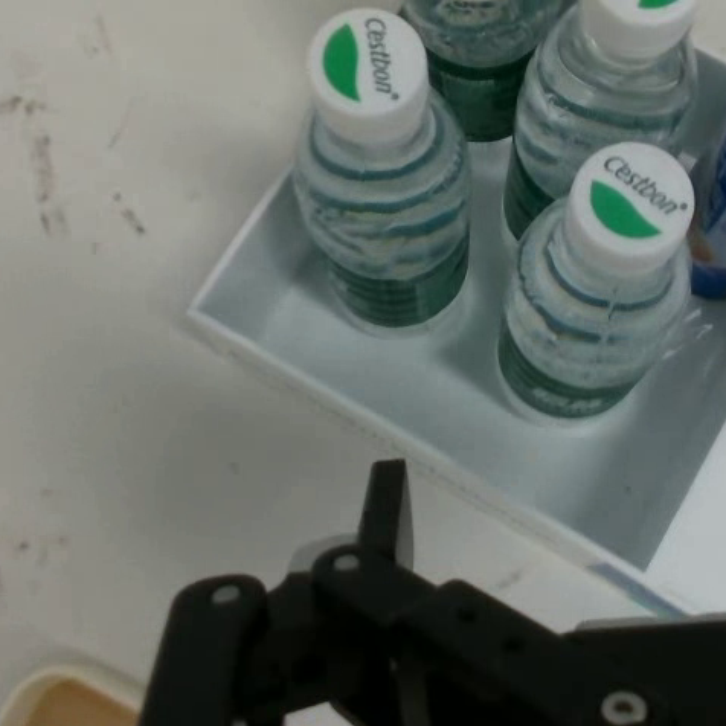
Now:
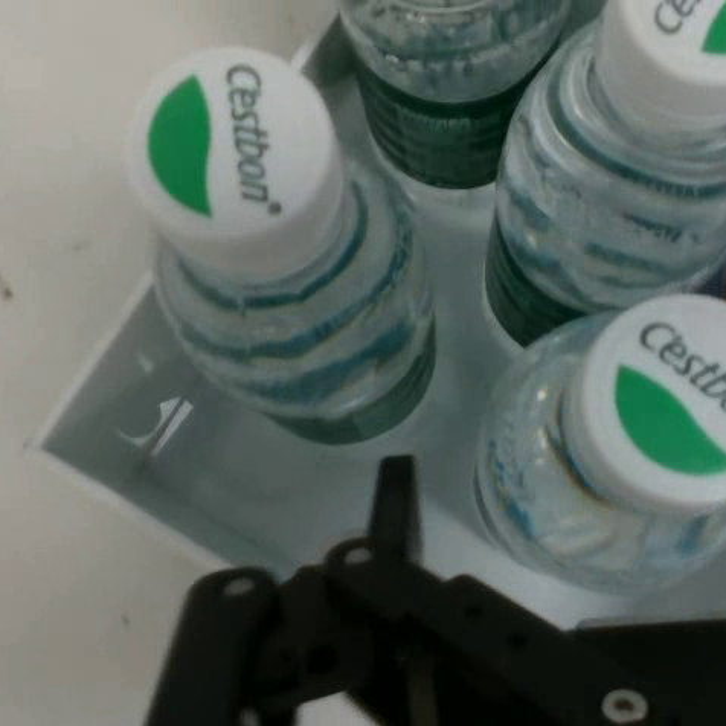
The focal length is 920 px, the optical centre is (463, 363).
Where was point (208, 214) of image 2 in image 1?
[357, 99]
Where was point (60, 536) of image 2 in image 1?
[186, 405]
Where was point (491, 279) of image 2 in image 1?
[510, 200]
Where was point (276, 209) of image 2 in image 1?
[396, 97]
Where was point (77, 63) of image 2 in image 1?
[189, 57]
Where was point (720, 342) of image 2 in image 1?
[650, 167]
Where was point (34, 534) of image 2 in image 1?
[166, 404]
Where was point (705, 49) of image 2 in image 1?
[640, 5]
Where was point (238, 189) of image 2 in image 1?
[374, 86]
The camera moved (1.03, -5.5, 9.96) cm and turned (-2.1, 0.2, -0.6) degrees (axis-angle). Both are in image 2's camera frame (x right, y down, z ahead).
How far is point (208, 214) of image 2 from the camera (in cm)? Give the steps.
In image 1: (357, 99)
Lens distortion: small
With the camera's turn undone = (357, 99) rotated by (2.1, -0.2, 0.6) degrees = (356, 61)
Disparity in y = 61 − 214 = -153 px
Pixels from centre = 61 − 363 = -302 px
Depth = (focal length × move down − pixels from centre × move ahead) / disparity = (920 × (-5.5) − (-302) × 9.96) / (-153) = (-5060 − (-3007.92)) / (-153) = -2052.08 / (-153) = 13.4 cm
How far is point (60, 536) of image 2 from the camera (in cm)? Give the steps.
In image 1: (186, 405)
Lens distortion: small
With the camera's turn undone = (186, 405) rotated by (2.1, -0.2, 0.6) degrees = (183, 368)
Disparity in y = 368 − 536 = -168 px
Pixels from centre = 368 − 363 = 5 px
Depth = (focal length × move down − pixels from centre × move ahead) / disparity = (920 × (-5.5) − 5 × 9.96) / (-168) = (-5060 − 49.8) / (-168) = -5109.8 / (-168) = 30.4 cm
